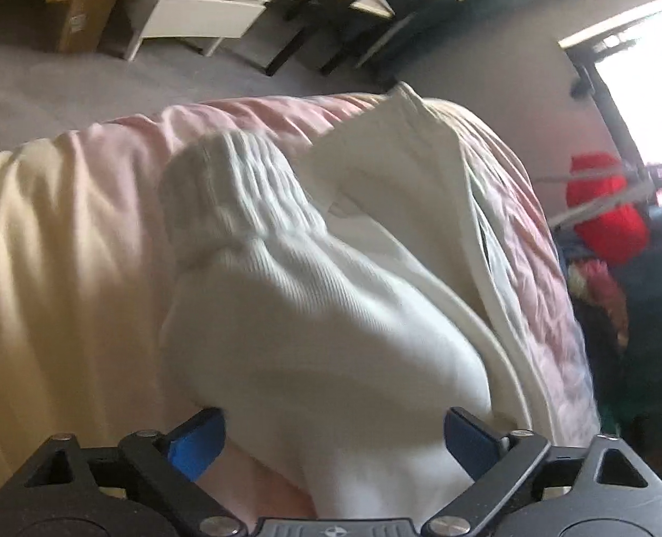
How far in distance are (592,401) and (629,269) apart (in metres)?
0.982

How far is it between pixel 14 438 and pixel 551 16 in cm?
196.5

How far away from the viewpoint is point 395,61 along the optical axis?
5.626 feet

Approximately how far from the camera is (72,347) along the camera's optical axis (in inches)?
5.86

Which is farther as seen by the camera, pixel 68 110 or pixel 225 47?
pixel 225 47

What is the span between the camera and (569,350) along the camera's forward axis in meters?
0.614

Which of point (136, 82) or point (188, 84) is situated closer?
point (136, 82)

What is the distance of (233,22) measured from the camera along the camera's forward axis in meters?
0.964

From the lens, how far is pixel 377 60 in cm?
172.2

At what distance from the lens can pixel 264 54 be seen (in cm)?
128.6

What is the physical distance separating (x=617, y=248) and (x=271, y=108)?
4.427 ft

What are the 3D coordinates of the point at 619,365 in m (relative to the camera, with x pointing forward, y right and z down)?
(1.037, 0.982, 0.295)

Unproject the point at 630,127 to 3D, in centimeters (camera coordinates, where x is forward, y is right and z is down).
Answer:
(128.8, 131.4, -68.6)

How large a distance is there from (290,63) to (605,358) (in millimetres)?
1542

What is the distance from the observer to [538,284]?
554 millimetres

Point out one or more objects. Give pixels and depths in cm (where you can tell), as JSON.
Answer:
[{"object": "cardboard box", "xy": [81, 10]}, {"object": "white zip-up jacket", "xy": [333, 289]}, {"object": "grey carpet", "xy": [70, 84], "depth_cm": 76.6}, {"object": "ribbed cuff", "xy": [233, 189]}]

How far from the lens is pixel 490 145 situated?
1.899ft

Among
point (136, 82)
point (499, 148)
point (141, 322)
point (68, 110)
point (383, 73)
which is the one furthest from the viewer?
point (383, 73)
